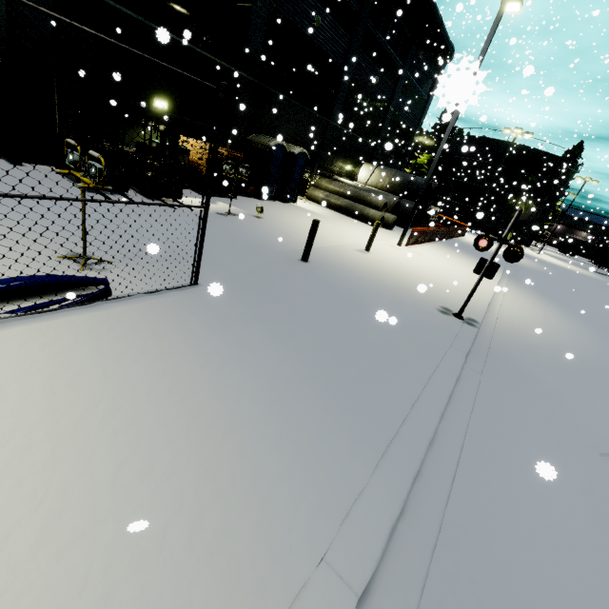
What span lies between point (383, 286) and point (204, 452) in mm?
6809

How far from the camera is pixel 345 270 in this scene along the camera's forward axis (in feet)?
28.9

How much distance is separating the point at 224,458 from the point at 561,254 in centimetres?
8228

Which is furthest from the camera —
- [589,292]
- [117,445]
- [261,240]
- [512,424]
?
[589,292]

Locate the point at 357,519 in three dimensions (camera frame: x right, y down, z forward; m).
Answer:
(0.44, 1.80, 2.56)

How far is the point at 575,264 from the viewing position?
47.8 m

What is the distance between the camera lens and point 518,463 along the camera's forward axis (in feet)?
13.6

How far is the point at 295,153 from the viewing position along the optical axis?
53.1ft

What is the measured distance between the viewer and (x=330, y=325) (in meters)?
5.53

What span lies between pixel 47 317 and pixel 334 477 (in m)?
3.76

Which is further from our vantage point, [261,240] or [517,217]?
[261,240]

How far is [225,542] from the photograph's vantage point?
218 cm

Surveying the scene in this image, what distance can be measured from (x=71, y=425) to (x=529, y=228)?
57976 mm

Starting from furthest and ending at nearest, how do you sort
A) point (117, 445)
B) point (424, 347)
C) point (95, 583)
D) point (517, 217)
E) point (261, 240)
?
point (261, 240) → point (517, 217) → point (424, 347) → point (117, 445) → point (95, 583)

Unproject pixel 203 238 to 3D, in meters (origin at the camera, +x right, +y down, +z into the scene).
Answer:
(-1.68, -1.10, 5.06)

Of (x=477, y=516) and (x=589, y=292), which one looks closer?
(x=477, y=516)

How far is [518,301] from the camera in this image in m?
13.1

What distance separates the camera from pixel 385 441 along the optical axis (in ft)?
11.3

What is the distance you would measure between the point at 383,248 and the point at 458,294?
4121 mm

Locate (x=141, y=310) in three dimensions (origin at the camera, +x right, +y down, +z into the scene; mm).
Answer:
(-2299, 87, 4289)

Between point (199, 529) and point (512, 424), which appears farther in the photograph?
point (512, 424)

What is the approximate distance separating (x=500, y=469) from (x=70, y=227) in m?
8.70

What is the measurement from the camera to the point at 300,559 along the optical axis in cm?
222
